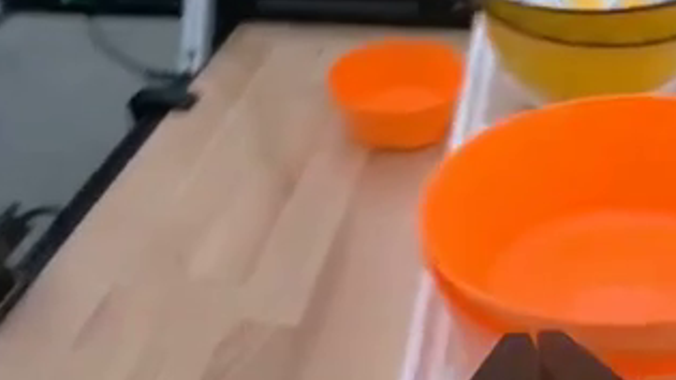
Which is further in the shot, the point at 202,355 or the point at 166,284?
the point at 166,284

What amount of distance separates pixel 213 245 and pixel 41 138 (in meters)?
1.978

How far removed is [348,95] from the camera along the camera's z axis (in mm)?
610

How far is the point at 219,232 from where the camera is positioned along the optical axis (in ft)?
1.729

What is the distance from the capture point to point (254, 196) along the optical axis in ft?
1.819

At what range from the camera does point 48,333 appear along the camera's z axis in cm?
47.0

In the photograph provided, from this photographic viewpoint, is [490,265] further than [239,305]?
No

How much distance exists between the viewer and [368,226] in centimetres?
50.9

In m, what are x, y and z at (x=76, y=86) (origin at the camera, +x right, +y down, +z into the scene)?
(-0.857, -0.338, 2.559)

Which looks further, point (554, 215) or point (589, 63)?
point (589, 63)

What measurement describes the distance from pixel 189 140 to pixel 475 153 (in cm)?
43.0

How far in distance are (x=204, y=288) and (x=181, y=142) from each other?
184 millimetres

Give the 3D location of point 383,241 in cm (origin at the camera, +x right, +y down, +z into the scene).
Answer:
(3.3, 3.7, 49.4)

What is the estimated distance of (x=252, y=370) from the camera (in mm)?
422

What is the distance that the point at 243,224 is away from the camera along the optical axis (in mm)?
530

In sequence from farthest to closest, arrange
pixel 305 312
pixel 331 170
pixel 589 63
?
pixel 331 170
pixel 305 312
pixel 589 63

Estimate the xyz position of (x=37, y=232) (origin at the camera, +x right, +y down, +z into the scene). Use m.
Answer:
(-0.207, 0.032, 0.533)

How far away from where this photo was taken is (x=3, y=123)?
2416 mm

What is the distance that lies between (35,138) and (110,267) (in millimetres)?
1967

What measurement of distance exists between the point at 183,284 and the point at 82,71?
232.9cm

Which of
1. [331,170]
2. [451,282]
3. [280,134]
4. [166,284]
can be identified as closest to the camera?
[451,282]

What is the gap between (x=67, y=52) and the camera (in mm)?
2776

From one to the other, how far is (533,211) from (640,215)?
40mm
